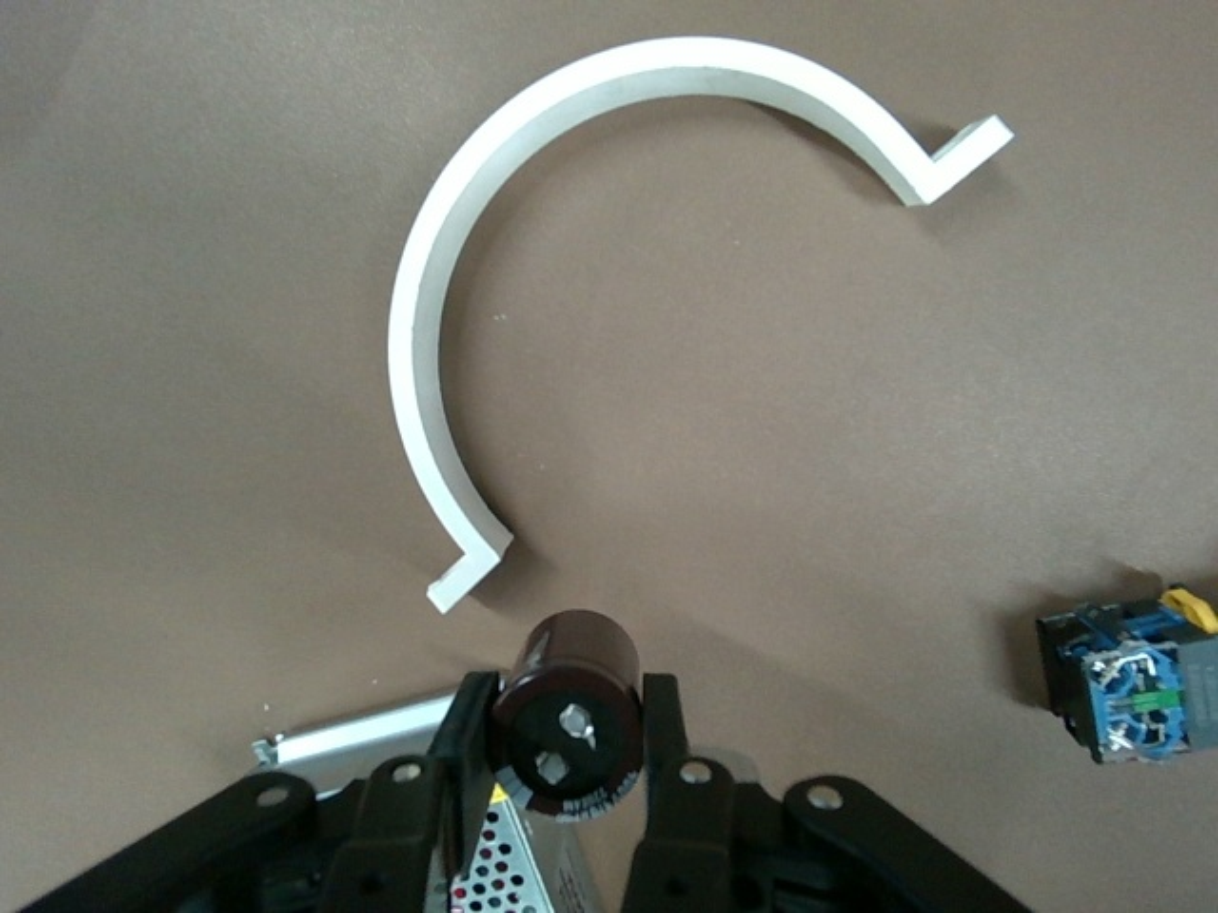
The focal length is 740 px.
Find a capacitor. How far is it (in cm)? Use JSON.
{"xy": [568, 708], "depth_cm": 14.5}
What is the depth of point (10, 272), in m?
0.23
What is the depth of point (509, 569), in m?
0.23
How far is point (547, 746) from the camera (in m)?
0.14
